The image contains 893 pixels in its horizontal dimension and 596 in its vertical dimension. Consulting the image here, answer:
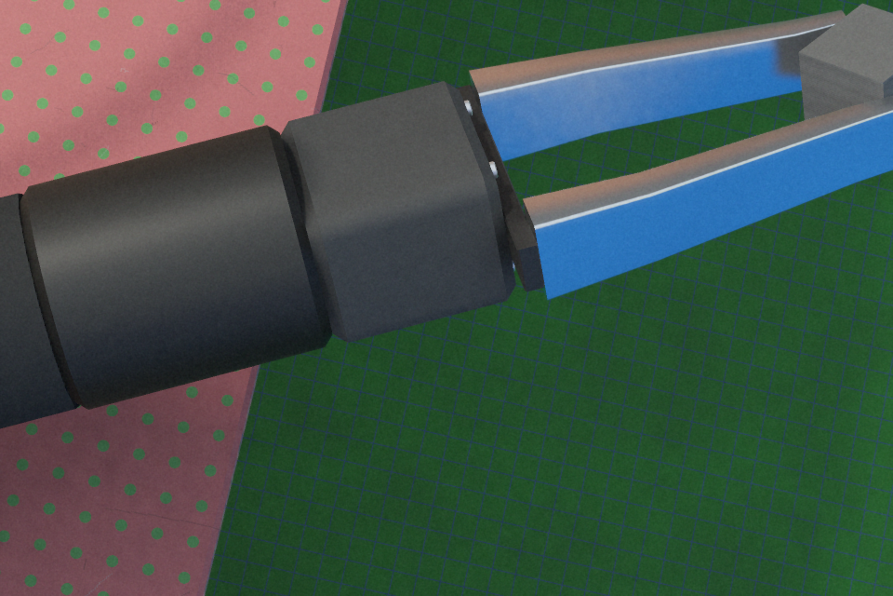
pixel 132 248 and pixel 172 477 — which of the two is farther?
pixel 172 477

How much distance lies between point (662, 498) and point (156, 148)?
0.679 meters

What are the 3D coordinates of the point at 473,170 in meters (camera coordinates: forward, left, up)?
(0.681, -0.008, 0.036)

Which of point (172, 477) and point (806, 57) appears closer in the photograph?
point (806, 57)

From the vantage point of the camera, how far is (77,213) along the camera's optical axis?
679 mm

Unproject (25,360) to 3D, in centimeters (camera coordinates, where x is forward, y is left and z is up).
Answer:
(67.5, 11.8, -1.8)

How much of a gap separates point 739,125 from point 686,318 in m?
0.126

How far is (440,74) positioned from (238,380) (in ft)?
2.268

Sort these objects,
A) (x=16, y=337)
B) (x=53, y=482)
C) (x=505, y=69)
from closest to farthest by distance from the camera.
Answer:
(x=16, y=337), (x=505, y=69), (x=53, y=482)

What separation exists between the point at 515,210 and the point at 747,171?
0.067m

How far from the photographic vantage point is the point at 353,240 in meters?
0.677

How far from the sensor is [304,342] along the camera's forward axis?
69.5 cm

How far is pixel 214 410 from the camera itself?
0.796 metres

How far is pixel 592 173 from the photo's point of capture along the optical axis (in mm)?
1464

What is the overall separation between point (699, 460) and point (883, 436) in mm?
114

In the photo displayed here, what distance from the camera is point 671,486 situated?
1431 mm

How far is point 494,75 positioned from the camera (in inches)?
28.93

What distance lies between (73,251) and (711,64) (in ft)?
0.665

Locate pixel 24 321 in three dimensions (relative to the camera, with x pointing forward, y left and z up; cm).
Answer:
(67.2, 11.8, -0.7)

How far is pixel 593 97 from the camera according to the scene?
73.7 centimetres

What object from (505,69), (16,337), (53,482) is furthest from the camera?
(53,482)

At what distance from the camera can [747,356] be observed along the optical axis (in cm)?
145.1
